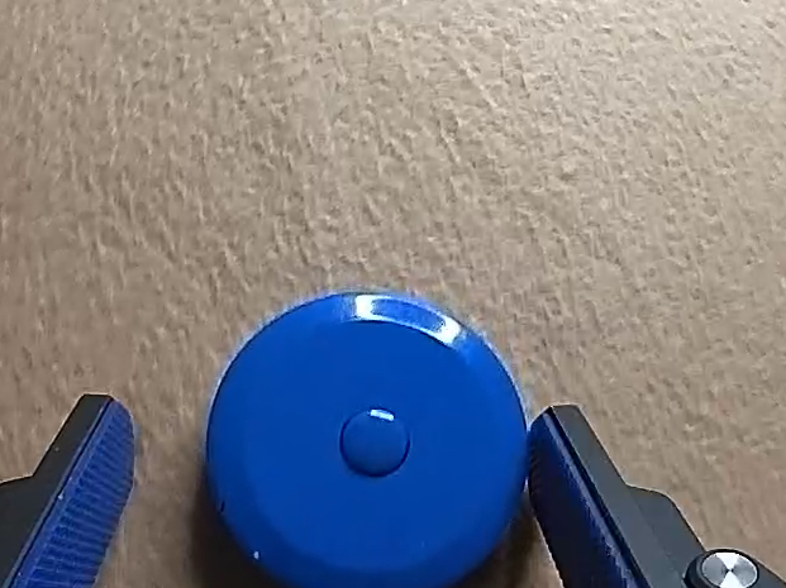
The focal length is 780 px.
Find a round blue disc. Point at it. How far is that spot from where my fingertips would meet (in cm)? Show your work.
Where the fingertips would meet: pixel (330, 409), depth ≈ 13.1 cm
Round blue disc: pixel (365, 430), depth ≈ 11.1 cm
Ahead = object depth − fingertip depth = 11.1 − 13.1 = -2.0 cm
Right of the fingertips ≈ 0.5 cm
Down from the fingertips ≈ -0.2 cm
Straight-line distance = √(ahead² + right² + down²) = √((-2.0)² + 0.5² + (-0.2)²) = 2.1 cm
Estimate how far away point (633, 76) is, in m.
0.163
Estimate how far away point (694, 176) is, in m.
0.153
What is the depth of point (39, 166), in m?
0.141
